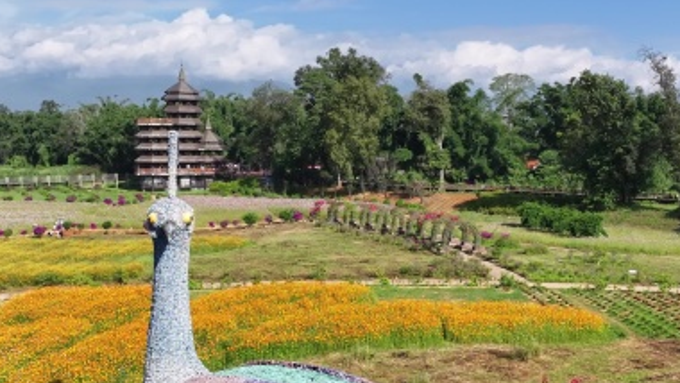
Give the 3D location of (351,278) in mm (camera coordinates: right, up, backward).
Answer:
(492, -3226, -26204)

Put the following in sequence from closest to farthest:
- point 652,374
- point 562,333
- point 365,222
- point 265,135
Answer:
point 652,374 → point 562,333 → point 365,222 → point 265,135

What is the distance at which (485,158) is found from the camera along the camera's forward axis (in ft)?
217

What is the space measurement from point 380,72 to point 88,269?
5053 cm

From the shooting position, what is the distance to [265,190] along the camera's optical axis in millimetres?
64512

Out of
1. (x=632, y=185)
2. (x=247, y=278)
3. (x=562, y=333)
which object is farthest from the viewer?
(x=632, y=185)

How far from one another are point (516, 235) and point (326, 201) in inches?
840

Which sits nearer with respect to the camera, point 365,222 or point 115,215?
point 365,222

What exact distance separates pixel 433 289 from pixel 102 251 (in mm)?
15650

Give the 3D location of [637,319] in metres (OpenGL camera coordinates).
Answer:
(8.81, -3.82, -19.70)

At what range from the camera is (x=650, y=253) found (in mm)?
31096

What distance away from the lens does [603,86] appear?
4701 centimetres

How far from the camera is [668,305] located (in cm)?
2121

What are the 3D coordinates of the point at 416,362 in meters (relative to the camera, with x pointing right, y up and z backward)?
(1.83, -4.04, -16.49)

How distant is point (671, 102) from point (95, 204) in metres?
43.1

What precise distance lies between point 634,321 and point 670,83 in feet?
116

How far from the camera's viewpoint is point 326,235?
37.7 metres

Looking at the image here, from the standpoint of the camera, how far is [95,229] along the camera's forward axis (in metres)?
40.6

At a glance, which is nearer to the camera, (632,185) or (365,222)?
(365,222)

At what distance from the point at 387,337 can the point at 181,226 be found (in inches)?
380

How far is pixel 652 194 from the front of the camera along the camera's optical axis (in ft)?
163

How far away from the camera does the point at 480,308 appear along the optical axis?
1908 cm

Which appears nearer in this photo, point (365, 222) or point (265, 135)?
point (365, 222)
